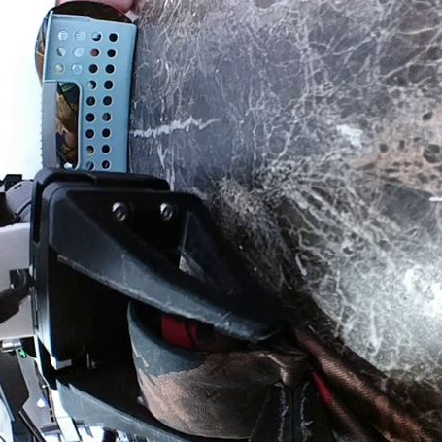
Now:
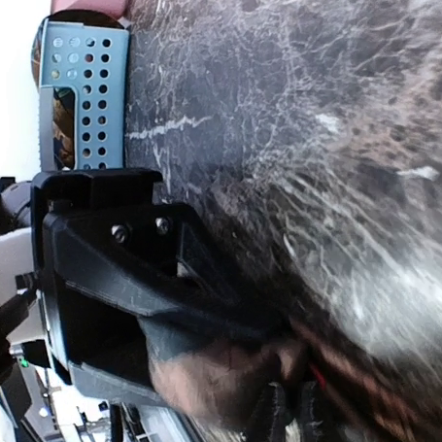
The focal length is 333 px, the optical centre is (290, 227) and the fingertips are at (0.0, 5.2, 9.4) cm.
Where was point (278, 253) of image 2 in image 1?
[289, 271]
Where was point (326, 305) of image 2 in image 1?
[340, 334]
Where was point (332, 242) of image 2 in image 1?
[350, 267]
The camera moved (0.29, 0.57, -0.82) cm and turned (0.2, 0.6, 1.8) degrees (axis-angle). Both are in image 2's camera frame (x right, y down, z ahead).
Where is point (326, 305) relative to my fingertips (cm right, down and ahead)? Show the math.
Match in image 1: (340, 334)
Lens distortion: too large to triangulate
Depth by eye ≈ 9.3 cm
Right of the camera = (x - centre x) · depth / focal length = (326 - 290) · 9.3 / 333 = 1.0 cm
Down from the camera = (y - centre y) · depth / focal length = (305 - 227) · 9.3 / 333 = 2.2 cm
From the fingertips = (right, down, depth) - fingertips = (1.0, 2.2, 9.3) - (0.0, 5.2, 9.4) = (1.0, -3.0, -0.1) cm
If I closed now, would that point be between the fingertips? no
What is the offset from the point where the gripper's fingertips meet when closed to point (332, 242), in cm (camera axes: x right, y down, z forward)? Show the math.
Match in image 1: (350, 267)
Lens distortion: small
With the camera's turn undone = (350, 267) rotated by (-0.2, -0.6, -1.8) degrees = (348, 266)
Shift in y = 266 - 242 = 24 px
Pixels from centre = 266 - 227 = 39 px
Depth = (focal length · move down - pixels from centre · move ahead) / shift = (333 · 0.57 - 39 · (-0.82)) / 24 = (189.81 - (-31.98)) / 24 = 221.79 / 24 = 9.2 cm
Right of the camera = (x - centre x) · depth / focal length = (332 - 290) · 9.2 / 333 = 1.2 cm
Down from the camera = (y - centre y) · depth / focal length = (242 - 227) · 9.2 / 333 = 0.4 cm
From the fingertips = (right, down, depth) - fingertips = (1.2, 0.4, 9.2) - (0.0, 5.2, 9.4) = (1.2, -4.8, -0.2) cm
If I closed now, would that point be between the fingertips? no
